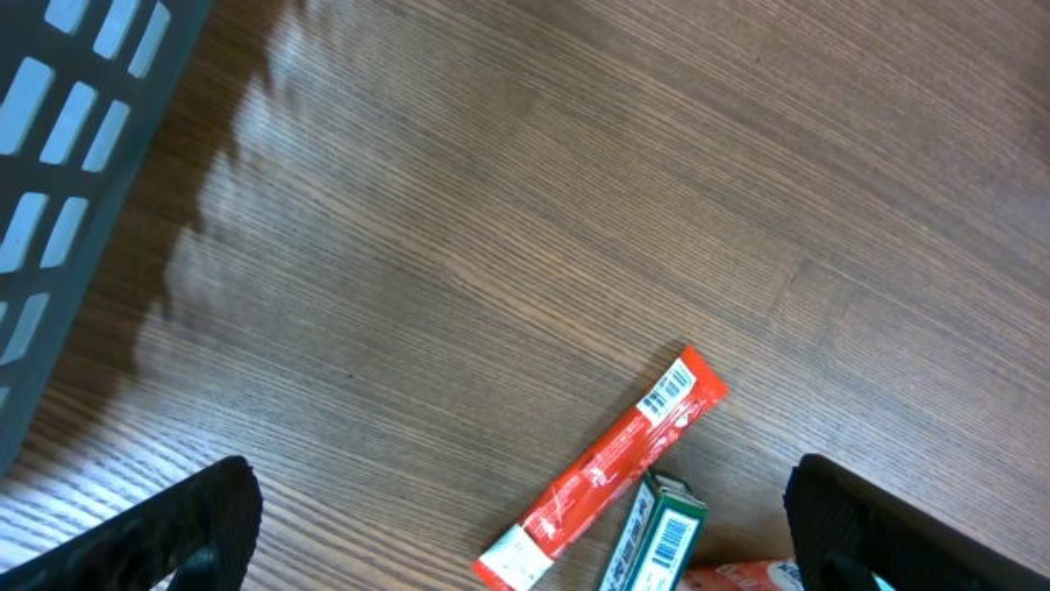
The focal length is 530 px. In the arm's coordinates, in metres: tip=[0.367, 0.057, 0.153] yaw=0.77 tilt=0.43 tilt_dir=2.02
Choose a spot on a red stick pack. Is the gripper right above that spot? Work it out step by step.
Red stick pack: pixel (616, 468)
Going straight down, the gripper lands at: (475, 348)
Gap right in the image ≈ 0.071 m
Gap up in the image ≈ -0.060 m
Image right, in the arm's axes = (cos(yaw), sin(yaw)) = (cos(0.77), sin(0.77)) = (0.718, 0.696)
Image up, in the arm's axes = (-sin(yaw), cos(yaw)) = (-0.696, 0.718)
Move = gap right * image right + gap up * image up = 0.071 * (0.718, 0.696) + (-0.060) * (-0.696, 0.718) = (0.093, 0.006) m
Target = tip + move = (0.367, 0.057) + (0.093, 0.006) = (0.460, 0.063) m
Length of the move = sqrt(0.093^2 + 0.006^2) = 0.093 m
Lined up (within 0.02 m)? 0.093 >= 0.02, so no
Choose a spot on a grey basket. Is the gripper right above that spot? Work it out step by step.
Grey basket: pixel (82, 164)
Going straight down, the gripper lands at: (475, 348)
Gap right in the image ≈ -0.135 m
Gap up in the image ≈ 0.072 m
Image right, in the arm's axes = (cos(yaw), sin(yaw)) = (cos(0.77), sin(0.77)) = (0.718, 0.696)
Image up, in the arm's axes = (-sin(yaw), cos(yaw)) = (-0.696, 0.718)
Move = gap right * image right + gap up * image up = -0.135 * (0.718, 0.696) + 0.072 * (-0.696, 0.718) = (-0.147, -0.042) m
Target = tip + move = (0.367, 0.057) + (-0.147, -0.042) = (0.220, 0.015) m
Length of the move = sqrt((-0.147)^2 + (-0.042)^2) = 0.153 m
Lined up (within 0.02 m)? 0.153 >= 0.02, so no
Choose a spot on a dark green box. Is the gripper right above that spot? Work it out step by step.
Dark green box: pixel (658, 534)
Going straight down, the gripper lands at: (475, 348)
Gap right in the image ≈ 0.083 m
Gap up in the image ≈ -0.082 m
Image right, in the arm's axes = (cos(yaw), sin(yaw)) = (cos(0.77), sin(0.77)) = (0.718, 0.696)
Image up, in the arm's axes = (-sin(yaw), cos(yaw)) = (-0.696, 0.718)
Move = gap right * image right + gap up * image up = 0.083 * (0.718, 0.696) + (-0.082) * (-0.696, 0.718) = (0.117, -0.001) m
Target = tip + move = (0.367, 0.057) + (0.117, -0.001) = (0.484, 0.056) m
Length of the move = sqrt(0.117^2 + (-0.001)^2) = 0.117 m
Lined up (within 0.02 m)? 0.117 >= 0.02, so no
